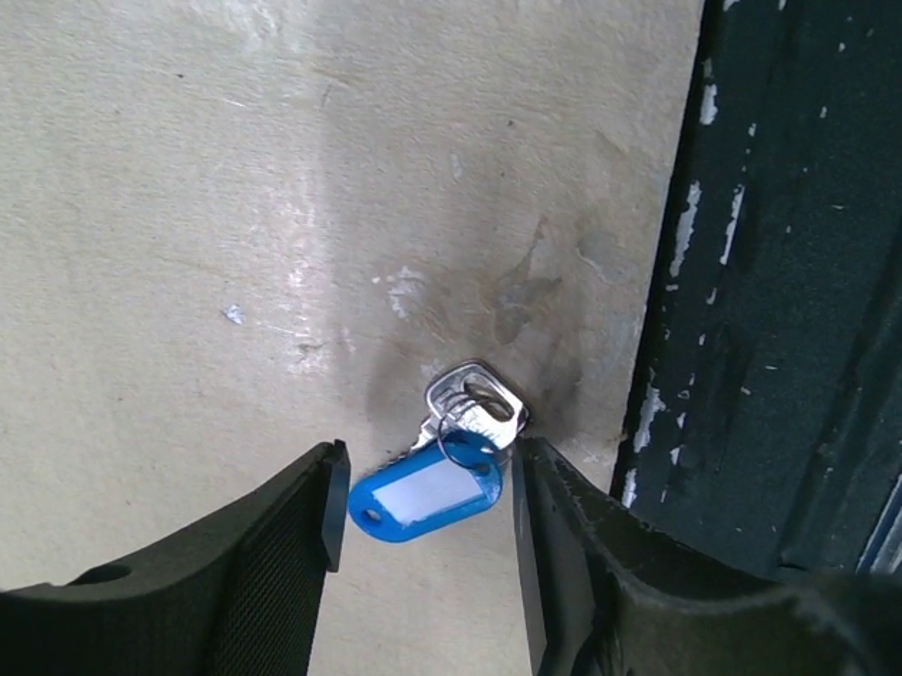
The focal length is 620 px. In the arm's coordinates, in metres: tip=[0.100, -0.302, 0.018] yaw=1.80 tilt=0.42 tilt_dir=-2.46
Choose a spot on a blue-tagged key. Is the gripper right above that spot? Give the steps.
Blue-tagged key: at (437, 484)
Going straight down, the gripper lands at: (441, 427)
Offset right in the picture ≈ 0.000 m
Offset up in the picture ≈ -0.015 m
Picture right, in the arm's axes = (cos(yaw), sin(yaw)) = (cos(1.80), sin(1.80)) = (-0.227, 0.974)
Picture up, in the arm's axes = (-sin(yaw), cos(yaw)) = (-0.974, -0.227)
Move = offset right * picture right + offset up * picture up = 0.000 * (-0.227, 0.974) + (-0.015) * (-0.974, -0.227) = (0.015, 0.003) m
Target = tip + move = (0.100, -0.302) + (0.015, 0.003) = (0.115, -0.299) m
Distance to move = sqrt(0.015^2 + 0.003^2) = 0.015 m
Lined up (within 0.02 m)? 0.015 < 0.02, so yes
